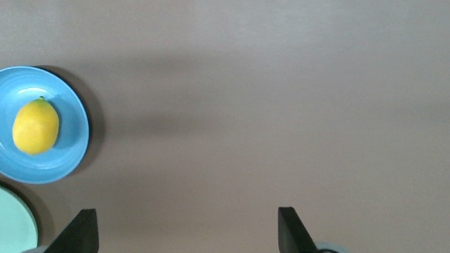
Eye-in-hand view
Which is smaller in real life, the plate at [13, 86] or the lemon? the lemon
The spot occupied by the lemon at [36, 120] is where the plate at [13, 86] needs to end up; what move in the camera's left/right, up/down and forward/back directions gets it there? right: 0.06m, then down: 0.05m, then back: 0.04m
